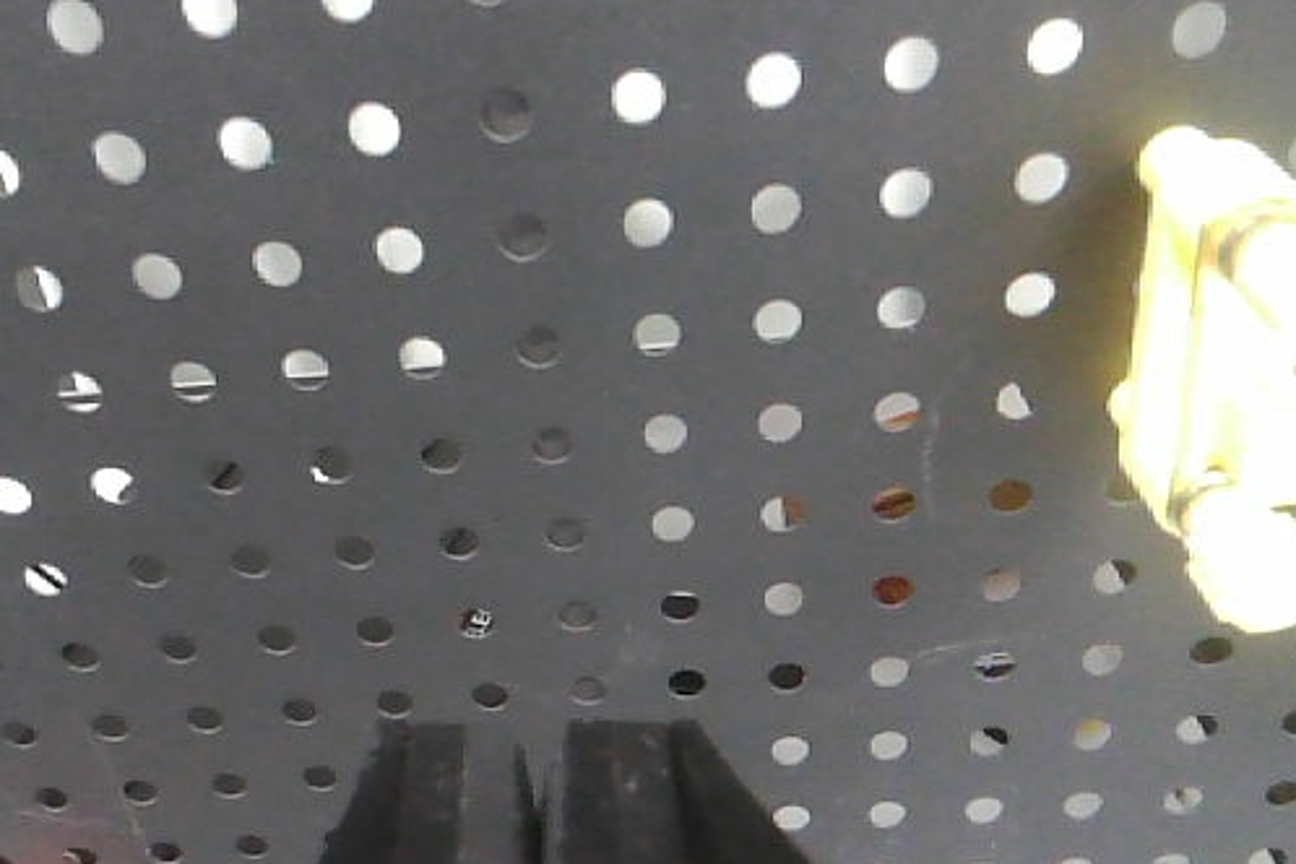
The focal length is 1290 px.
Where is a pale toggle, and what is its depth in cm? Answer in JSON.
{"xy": [1245, 386], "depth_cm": 13.6}
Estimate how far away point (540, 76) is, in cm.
15.1
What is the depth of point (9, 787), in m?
0.22
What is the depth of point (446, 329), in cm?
16.8
